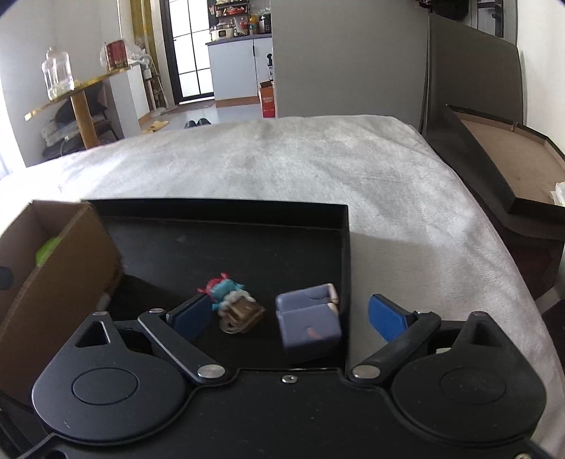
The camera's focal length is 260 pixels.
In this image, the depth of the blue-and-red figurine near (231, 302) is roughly 0.205 m.
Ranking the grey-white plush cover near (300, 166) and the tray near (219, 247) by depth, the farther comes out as the grey-white plush cover.
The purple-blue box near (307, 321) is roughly 0.041 m across.
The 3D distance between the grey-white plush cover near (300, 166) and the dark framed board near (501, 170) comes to 0.369 m.
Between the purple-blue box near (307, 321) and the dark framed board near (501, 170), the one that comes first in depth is the purple-blue box.
